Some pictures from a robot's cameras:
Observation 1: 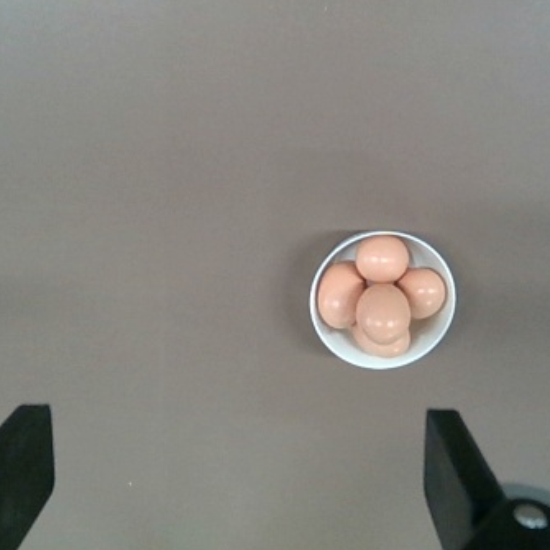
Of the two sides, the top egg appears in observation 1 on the right.
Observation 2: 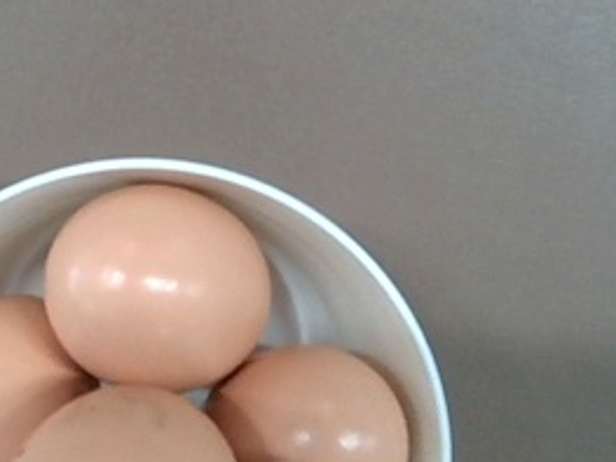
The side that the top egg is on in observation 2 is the left.
